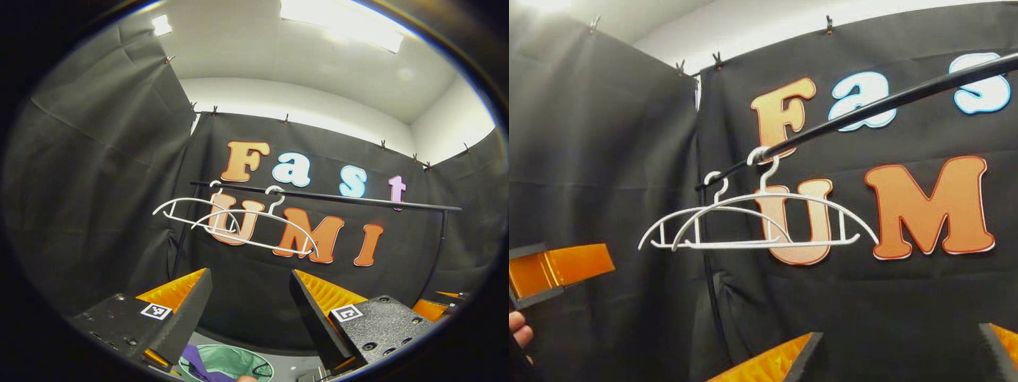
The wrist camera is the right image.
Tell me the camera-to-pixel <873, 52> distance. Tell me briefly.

I'd say 1035 millimeters.

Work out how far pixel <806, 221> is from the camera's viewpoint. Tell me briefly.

1138 millimeters, roughly.

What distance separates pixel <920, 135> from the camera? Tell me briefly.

898 millimeters or so.

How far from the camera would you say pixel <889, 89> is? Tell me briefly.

Roughly 976 millimeters.

